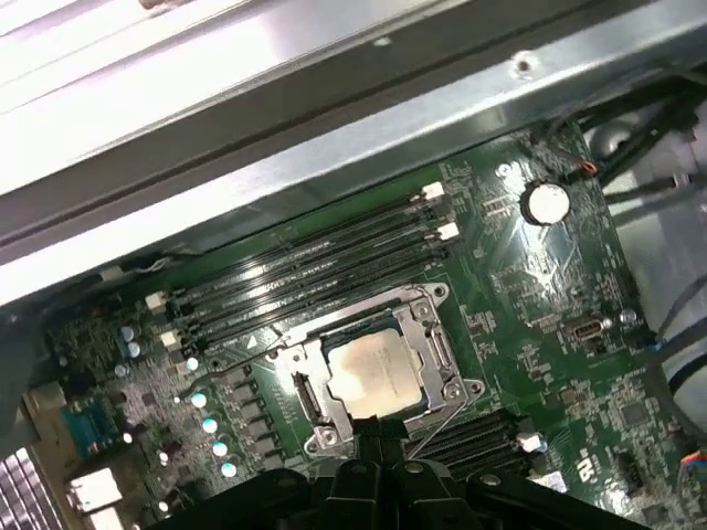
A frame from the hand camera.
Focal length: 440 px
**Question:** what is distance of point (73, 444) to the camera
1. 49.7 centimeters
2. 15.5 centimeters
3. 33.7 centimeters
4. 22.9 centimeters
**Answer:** 4

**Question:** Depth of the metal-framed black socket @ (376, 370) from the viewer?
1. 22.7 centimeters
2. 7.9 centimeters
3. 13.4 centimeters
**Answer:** 1

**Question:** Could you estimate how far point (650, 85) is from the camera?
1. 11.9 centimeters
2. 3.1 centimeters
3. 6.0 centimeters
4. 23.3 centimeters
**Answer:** 4

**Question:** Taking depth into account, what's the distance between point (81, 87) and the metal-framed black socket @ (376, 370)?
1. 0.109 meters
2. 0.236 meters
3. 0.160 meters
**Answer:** 2

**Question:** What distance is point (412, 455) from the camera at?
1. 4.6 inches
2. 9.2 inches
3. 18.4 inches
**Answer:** 2

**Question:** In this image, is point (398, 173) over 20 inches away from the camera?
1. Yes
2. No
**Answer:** 2

